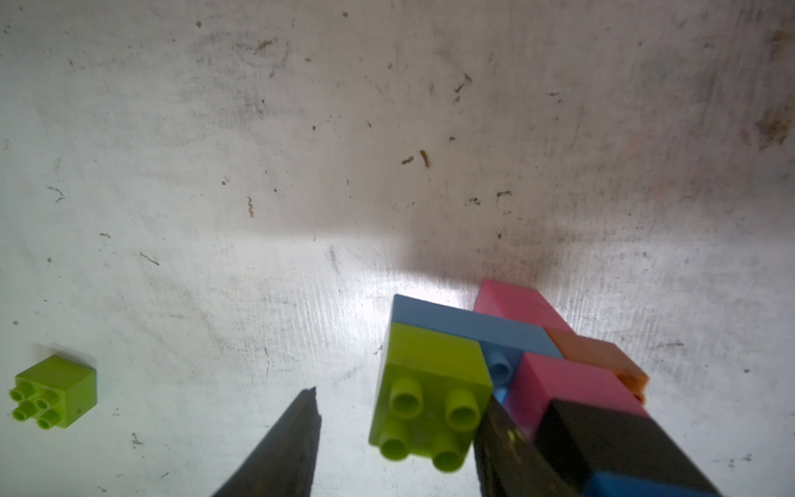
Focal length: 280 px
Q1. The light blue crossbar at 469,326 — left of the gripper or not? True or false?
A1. false

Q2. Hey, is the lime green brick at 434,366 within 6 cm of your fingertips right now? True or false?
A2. true

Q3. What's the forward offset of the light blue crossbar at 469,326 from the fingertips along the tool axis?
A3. roughly 1.5 cm

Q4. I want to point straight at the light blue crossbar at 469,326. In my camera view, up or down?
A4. up

